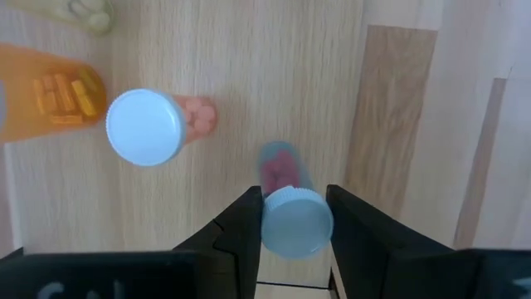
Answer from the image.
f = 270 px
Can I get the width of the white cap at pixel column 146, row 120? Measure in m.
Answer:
Around 0.026m, I'd say.
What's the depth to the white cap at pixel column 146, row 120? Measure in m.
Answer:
About 0.089m.
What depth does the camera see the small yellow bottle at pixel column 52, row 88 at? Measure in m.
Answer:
Approximately 0.131m.
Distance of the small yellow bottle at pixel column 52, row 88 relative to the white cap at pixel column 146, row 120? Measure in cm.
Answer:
~8.1cm
